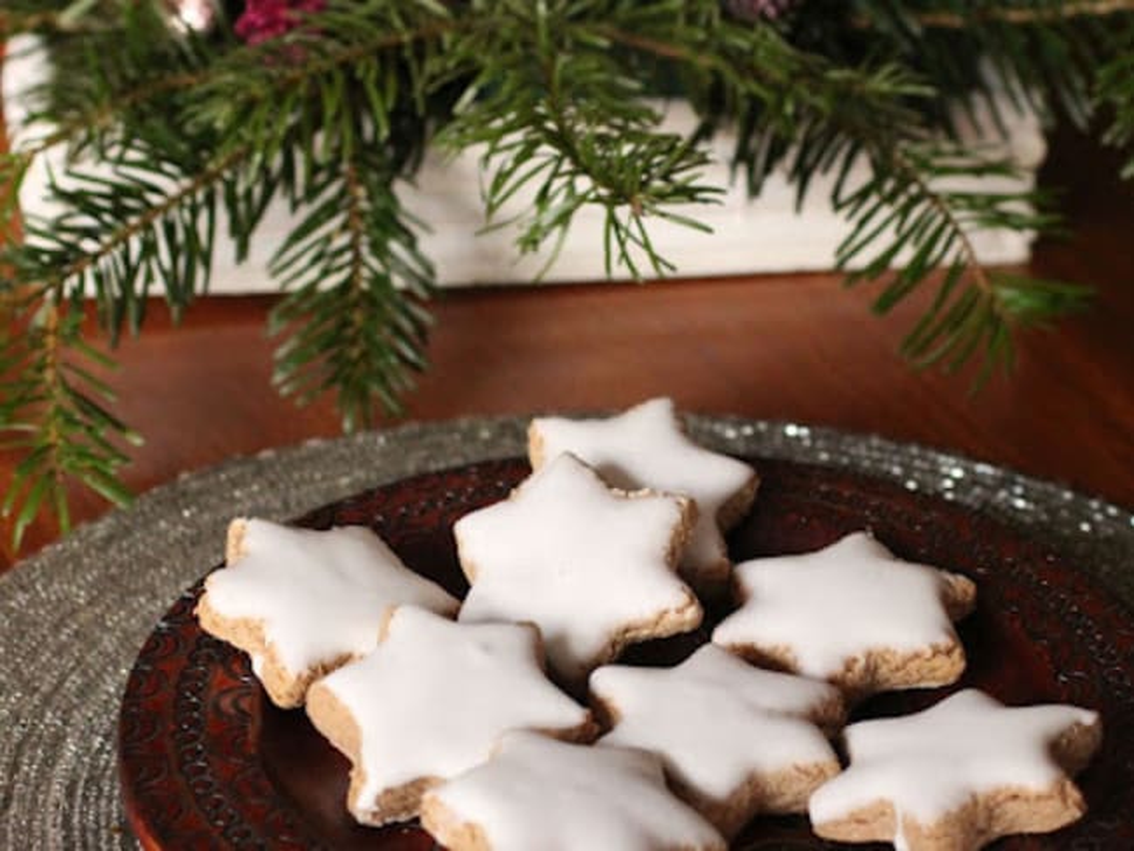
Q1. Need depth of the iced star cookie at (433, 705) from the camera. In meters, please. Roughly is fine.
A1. It's 0.57 meters away.

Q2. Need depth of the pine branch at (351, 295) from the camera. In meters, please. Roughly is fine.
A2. It's 0.77 meters away.

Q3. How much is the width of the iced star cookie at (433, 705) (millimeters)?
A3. Just about 45 millimeters.

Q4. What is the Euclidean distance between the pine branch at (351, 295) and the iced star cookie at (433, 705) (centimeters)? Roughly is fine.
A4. Roughly 22 centimeters.

